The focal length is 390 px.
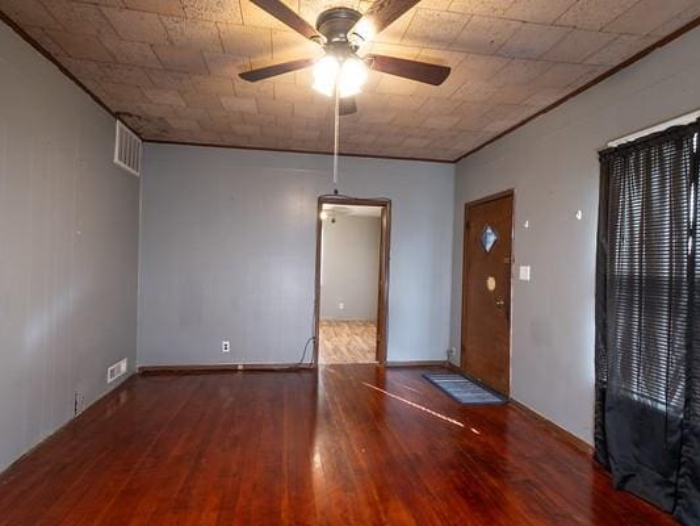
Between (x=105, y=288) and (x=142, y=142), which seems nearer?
(x=105, y=288)

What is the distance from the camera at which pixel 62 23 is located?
2167mm

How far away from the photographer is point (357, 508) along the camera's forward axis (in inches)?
79.6

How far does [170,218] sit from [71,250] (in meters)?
1.53

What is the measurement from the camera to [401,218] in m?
4.87

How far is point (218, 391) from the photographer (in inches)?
148

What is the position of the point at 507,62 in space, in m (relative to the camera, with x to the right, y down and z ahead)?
(1.00, -1.27, 2.53)

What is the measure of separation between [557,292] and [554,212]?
2.08 feet

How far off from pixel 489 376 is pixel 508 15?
3.21 metres

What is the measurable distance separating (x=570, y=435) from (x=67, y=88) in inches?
173

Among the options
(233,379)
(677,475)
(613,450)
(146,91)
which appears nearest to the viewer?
(677,475)

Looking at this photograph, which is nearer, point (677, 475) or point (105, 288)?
point (677, 475)

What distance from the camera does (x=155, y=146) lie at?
4.33 m

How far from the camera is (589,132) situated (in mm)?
2823

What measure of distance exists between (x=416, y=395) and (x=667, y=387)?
2.10 metres

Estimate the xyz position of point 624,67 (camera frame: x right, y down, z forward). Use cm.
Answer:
(174, -123, 253)

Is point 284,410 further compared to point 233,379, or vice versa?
point 233,379

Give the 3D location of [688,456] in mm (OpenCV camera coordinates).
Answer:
(1681, 962, 1990)

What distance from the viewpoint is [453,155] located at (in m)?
4.70

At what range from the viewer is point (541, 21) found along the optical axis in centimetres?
211

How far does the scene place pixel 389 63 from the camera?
6.77 ft

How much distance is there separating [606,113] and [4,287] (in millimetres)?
3875

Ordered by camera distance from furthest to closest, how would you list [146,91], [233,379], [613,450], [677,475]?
[233,379]
[146,91]
[613,450]
[677,475]
